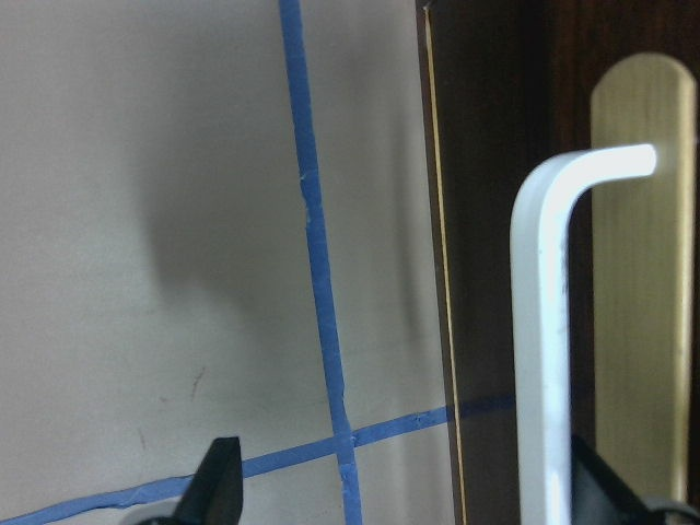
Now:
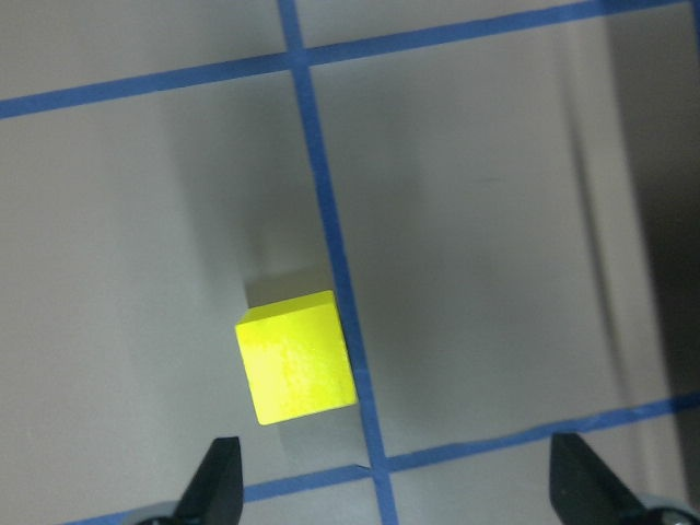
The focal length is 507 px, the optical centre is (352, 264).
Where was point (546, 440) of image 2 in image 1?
[72, 519]
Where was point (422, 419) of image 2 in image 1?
out of view
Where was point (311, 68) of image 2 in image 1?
out of view
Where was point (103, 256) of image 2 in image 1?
out of view
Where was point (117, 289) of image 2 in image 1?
out of view
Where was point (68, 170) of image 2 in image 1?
out of view
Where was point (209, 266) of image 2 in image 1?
out of view
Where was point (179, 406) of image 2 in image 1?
out of view
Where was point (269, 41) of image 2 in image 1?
out of view
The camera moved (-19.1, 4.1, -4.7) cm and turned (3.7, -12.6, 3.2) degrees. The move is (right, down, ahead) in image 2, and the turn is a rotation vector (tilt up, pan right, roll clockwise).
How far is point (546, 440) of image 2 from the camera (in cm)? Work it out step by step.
Match in image 1: (72, 519)
Lens distortion: small
Without the rotation = (72, 519) rotated by (-3.7, 12.6, -3.2) degrees = (211, 548)
Shift in x = 211 − 546 = -335 px
Pixels from centre = 211 − 352 = -141 px
Depth = (focal length × move right − pixels from centre × move ahead) / shift = (507 × (-19.1) − (-141) × (-4.7)) / (-335) = (-9683.7 − 662.7) / (-335) = -10346.4 / (-335) = 30.9 cm
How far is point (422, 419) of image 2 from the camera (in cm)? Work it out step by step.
Match in image 1: out of view, so can't triangulate
Depth by eye ≈ 30.3 cm
